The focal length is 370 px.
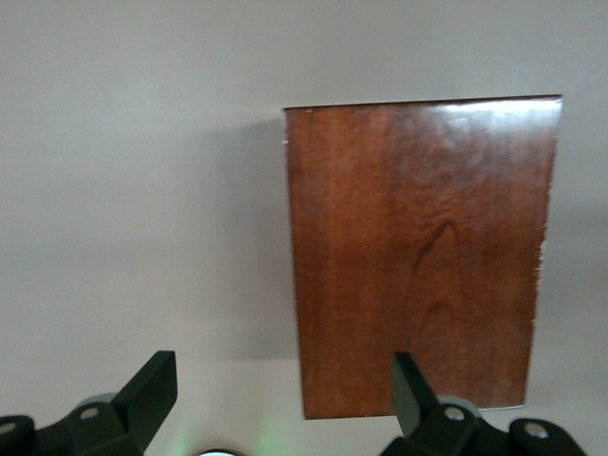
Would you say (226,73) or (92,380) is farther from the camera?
(92,380)

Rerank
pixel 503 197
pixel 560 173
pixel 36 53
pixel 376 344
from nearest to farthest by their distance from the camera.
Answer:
pixel 503 197
pixel 376 344
pixel 36 53
pixel 560 173

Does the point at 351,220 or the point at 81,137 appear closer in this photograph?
the point at 351,220

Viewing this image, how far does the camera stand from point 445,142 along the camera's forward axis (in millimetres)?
344

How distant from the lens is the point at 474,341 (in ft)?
1.306

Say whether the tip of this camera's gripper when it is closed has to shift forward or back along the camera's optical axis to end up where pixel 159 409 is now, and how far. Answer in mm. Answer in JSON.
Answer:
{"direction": "back", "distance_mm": 29}

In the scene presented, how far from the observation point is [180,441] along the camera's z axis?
687 mm

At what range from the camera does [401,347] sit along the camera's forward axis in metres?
0.400

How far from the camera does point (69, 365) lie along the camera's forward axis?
2.112 feet

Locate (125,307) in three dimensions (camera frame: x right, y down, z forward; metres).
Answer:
(-0.305, 0.126, 0.616)

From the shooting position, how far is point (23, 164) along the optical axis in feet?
1.821

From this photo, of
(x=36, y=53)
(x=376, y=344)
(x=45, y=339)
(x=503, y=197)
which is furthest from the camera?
(x=45, y=339)

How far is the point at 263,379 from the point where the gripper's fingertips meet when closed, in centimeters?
53.2

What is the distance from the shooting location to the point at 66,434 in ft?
0.322

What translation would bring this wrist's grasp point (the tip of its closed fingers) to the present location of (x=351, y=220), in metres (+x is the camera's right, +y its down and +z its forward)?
(0.055, -0.073, 0.199)

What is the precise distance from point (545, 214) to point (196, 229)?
18.39 inches

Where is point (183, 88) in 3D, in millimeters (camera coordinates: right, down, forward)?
(-178, -207, 528)

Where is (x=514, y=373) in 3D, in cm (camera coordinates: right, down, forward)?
(23.2, 15.9, 40.9)

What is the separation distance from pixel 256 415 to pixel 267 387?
6.6 cm

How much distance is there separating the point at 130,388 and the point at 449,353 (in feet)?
1.190

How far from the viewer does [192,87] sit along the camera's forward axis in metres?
0.528

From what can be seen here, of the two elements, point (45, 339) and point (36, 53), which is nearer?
point (36, 53)

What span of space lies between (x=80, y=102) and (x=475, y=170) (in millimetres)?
541

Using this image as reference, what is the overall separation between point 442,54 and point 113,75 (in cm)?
47.0

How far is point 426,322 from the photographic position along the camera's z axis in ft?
1.287

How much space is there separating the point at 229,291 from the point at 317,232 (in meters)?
0.296

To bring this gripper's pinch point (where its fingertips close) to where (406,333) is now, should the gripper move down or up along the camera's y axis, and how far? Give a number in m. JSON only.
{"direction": "down", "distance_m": 0.047}
